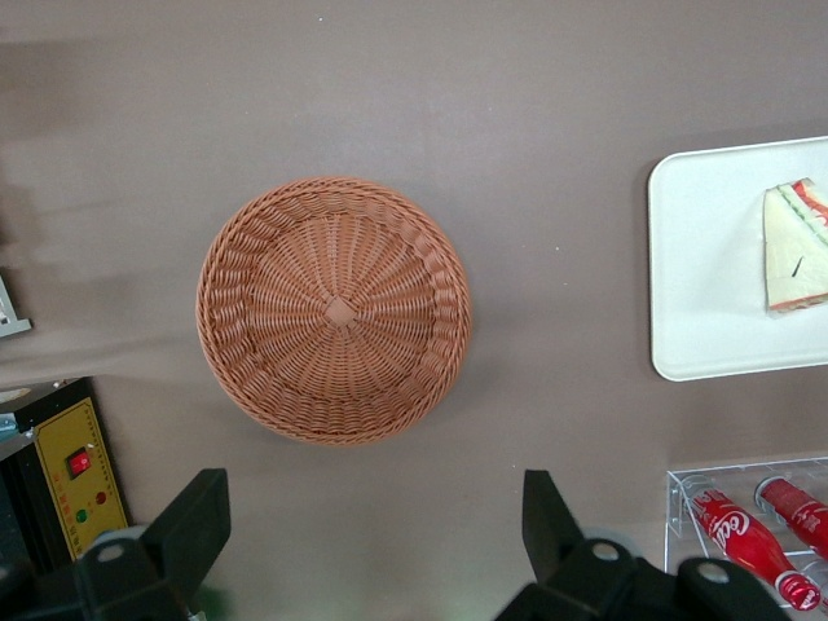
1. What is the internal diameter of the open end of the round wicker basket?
approx. 27.2 cm
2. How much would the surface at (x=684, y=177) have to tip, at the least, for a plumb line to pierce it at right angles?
approx. 1°
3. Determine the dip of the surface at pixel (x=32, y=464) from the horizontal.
approx. 90°
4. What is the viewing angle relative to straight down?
approx. 11°
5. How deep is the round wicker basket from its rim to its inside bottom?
approx. 4.5 cm
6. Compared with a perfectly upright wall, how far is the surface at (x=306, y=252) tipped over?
approx. 89°
